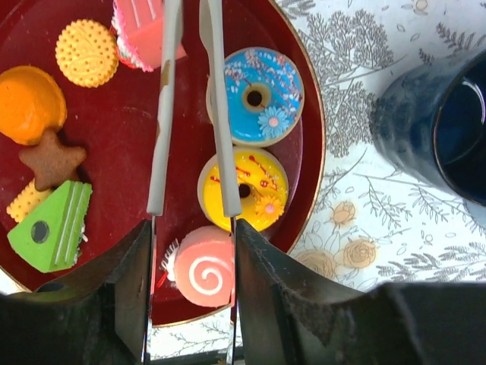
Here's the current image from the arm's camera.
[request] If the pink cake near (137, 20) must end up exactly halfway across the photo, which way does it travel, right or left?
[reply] right
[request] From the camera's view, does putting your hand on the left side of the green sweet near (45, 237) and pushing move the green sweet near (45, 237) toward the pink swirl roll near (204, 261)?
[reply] yes
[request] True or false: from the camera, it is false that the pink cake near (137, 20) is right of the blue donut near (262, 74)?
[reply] true
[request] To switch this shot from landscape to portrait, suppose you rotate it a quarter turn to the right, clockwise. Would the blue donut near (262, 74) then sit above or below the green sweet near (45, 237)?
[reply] below
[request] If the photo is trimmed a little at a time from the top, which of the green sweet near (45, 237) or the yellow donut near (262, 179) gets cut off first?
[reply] the yellow donut
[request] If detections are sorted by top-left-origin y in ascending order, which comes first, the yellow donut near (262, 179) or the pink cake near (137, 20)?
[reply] the pink cake
